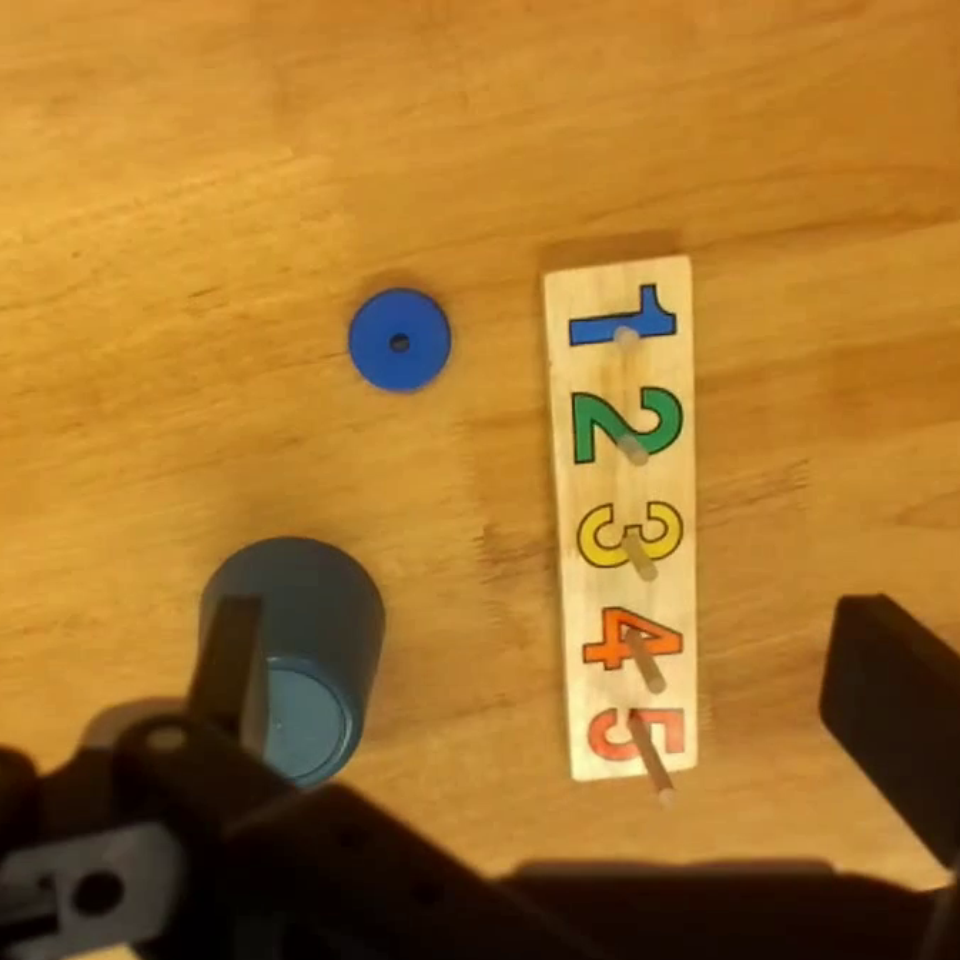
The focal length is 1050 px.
[request] the depth at the wooden stand at <619, 484>, in centimeters? Roughly is fine.
[reply] 41
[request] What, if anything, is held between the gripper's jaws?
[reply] Nothing
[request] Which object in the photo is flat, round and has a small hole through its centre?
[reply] A blue disc
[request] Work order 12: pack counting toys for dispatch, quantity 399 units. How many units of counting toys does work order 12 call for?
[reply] 399 units
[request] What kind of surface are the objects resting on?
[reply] They are resting on a light brown wooden surface with visible grain.
